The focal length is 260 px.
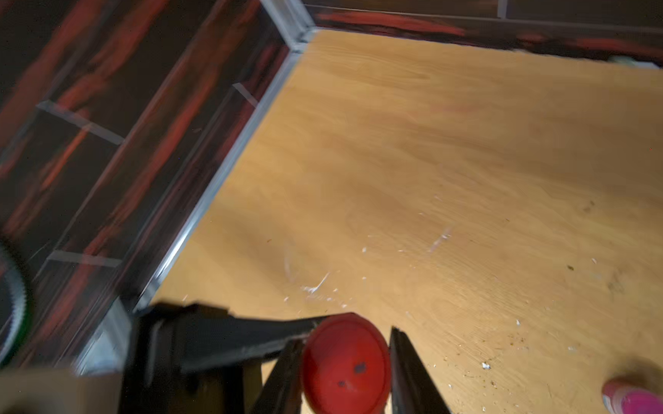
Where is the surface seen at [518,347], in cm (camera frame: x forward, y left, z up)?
(27.1, -20.0, -14.1)

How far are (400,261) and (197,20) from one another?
58.2cm

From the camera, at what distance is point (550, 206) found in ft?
0.968

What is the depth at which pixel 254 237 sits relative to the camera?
1.571 feet

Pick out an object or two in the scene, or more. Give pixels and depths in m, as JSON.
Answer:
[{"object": "red lid", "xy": [343, 377], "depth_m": 0.085}, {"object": "counter", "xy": [441, 156], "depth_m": 0.369}]

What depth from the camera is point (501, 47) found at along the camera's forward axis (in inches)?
15.01

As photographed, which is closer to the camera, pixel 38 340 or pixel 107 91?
pixel 107 91

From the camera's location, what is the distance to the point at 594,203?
0.279 m

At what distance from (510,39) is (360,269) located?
1.249 ft

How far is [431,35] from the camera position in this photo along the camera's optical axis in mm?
433

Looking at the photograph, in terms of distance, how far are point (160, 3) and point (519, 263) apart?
0.688 meters

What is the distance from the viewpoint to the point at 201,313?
0.124 meters

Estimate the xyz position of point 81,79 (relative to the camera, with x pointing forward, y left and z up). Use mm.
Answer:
(433, 415, 197)

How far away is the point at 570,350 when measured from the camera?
0.832ft

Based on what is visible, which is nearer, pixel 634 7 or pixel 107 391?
pixel 107 391

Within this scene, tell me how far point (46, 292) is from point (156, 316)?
60.9 cm

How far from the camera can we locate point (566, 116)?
315 millimetres

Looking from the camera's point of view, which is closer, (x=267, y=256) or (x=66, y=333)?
(x=267, y=256)
